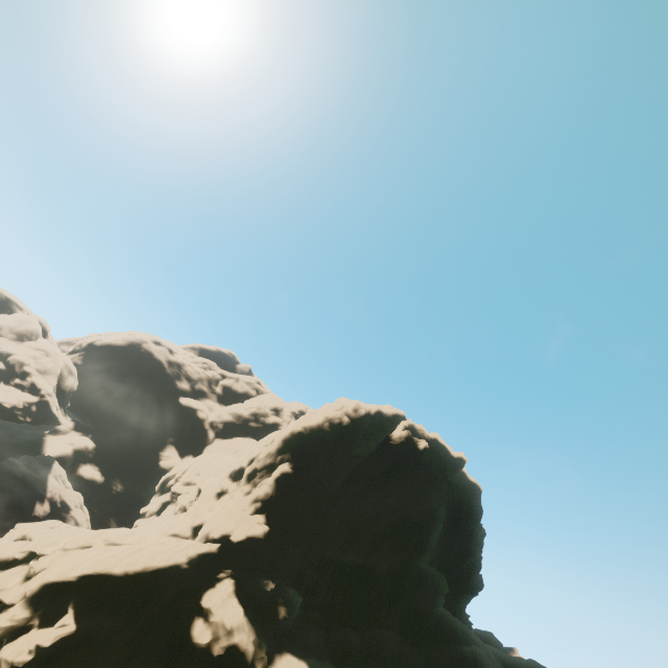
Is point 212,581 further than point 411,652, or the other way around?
point 411,652

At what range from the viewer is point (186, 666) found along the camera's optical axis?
22.4 metres

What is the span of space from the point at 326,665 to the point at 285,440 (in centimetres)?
1799

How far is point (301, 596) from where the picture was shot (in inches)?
1117

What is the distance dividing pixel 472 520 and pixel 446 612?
1193 centimetres

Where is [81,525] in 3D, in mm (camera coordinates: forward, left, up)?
(61719, 46578, -35392)

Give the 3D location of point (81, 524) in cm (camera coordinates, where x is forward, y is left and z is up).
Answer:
(6184, 4667, -3527)

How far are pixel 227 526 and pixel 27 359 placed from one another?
2634 inches

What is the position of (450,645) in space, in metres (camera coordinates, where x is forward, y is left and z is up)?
(32.94, -11.48, -30.72)

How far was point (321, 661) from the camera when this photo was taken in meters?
25.6

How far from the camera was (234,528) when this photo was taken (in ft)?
97.1

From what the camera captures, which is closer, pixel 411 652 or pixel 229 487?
pixel 411 652

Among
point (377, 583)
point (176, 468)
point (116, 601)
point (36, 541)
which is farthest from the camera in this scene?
point (176, 468)

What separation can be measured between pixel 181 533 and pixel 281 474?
10.2 metres

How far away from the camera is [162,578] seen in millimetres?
23516

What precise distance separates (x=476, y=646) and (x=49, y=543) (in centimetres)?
4005

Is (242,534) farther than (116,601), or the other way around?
(242,534)

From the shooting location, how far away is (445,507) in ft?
144

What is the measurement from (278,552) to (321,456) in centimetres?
946

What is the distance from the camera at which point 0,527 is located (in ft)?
165

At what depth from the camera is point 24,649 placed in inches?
748

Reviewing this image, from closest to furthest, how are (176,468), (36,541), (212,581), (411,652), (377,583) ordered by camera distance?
1. (212,581)
2. (36,541)
3. (411,652)
4. (377,583)
5. (176,468)

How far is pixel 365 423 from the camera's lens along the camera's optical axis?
38.6 meters
